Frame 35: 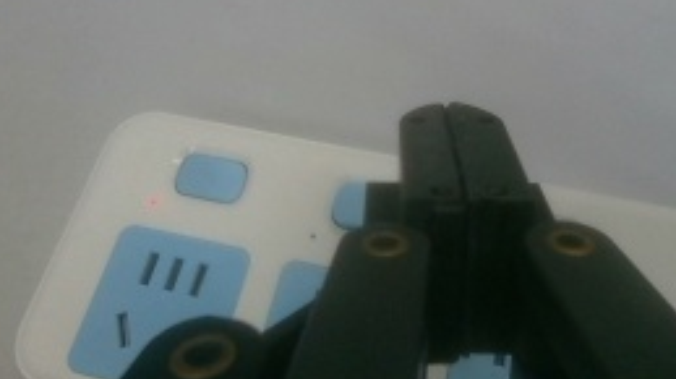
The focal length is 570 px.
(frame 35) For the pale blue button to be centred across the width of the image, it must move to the right.
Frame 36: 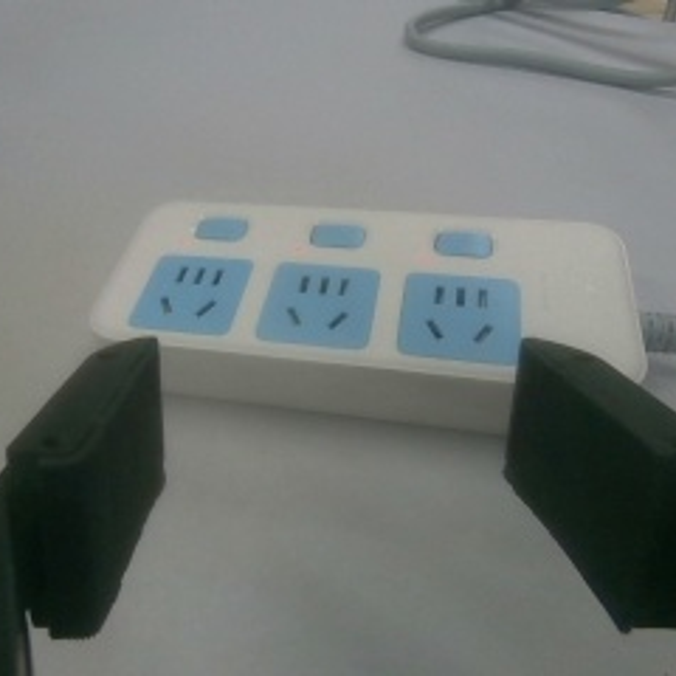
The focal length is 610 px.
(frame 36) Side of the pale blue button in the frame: right.
